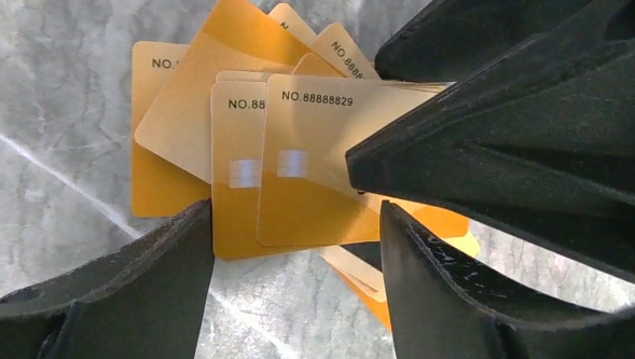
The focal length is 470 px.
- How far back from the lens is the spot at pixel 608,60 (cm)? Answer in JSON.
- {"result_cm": 7.8}
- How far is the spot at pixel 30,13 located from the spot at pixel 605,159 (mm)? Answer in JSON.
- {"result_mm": 149}
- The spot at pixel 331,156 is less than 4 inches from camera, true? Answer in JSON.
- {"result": false}
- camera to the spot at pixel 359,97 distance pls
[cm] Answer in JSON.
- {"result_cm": 15.4}
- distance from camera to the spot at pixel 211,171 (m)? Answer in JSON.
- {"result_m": 0.140}
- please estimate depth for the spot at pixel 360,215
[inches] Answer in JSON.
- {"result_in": 6.3}
